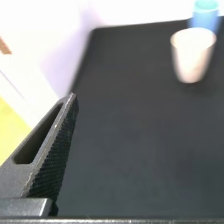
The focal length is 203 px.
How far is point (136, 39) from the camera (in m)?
0.64
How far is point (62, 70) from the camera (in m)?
0.52
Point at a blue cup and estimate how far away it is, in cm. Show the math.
Location: (205, 13)
Edges: (193, 11), (218, 16)
Apparent span = √((218 − 193)² + (16 − 11)²) = 25 px
Actual span ≈ 6.4 cm
Distance = focal length × actual span / apparent span = 203 × 6.4 / 25 = 52.0 cm
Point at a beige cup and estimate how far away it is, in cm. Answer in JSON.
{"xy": [192, 54], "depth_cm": 40.7}
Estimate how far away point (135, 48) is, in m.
0.61
